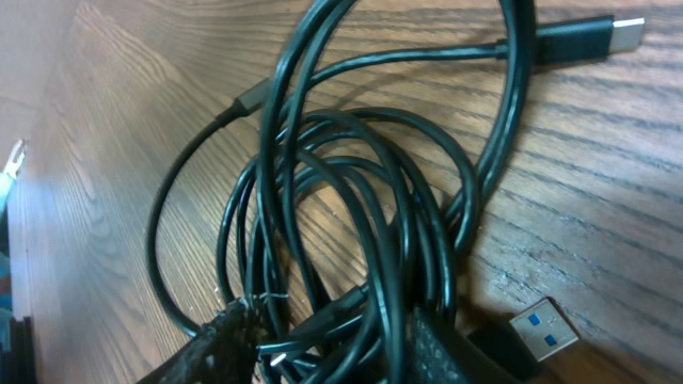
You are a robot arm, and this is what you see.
Prompt: Which is nearest the camera out of the point at [543, 194] and the point at [126, 59]?
Response: the point at [543, 194]

Prompt: Would the point at [506, 223] be farther from the viewpoint than the point at [266, 67]? Reply YES or NO.
Response: NO

Prompt: Estimate the extra distance from the camera to the point at [115, 353] compared with the point at [266, 174].
Response: about 14.3 centimetres

Prompt: Report the depth value at the point at [507, 217].
Response: about 10.9 centimetres

